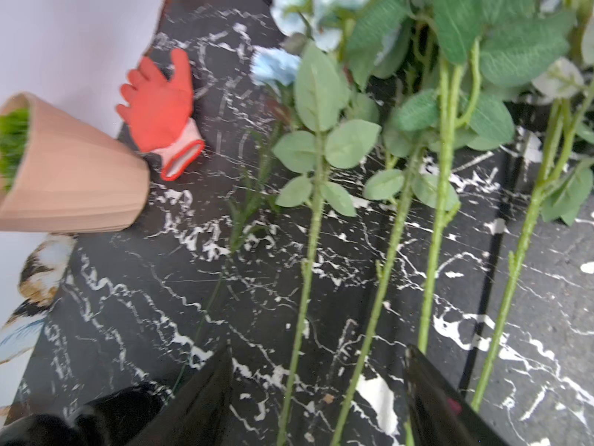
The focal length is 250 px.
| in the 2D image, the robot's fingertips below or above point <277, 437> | above |
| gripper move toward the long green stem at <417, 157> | 65 mm to the right, 47 mm up, 103 mm forward |
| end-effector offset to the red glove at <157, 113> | 207 mm to the left, 55 mm up, 279 mm forward |
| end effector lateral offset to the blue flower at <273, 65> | 38 mm to the left |
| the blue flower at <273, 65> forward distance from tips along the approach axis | 176 mm |
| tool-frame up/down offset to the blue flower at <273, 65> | 100 mm up |
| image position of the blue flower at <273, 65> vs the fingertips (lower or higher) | higher |
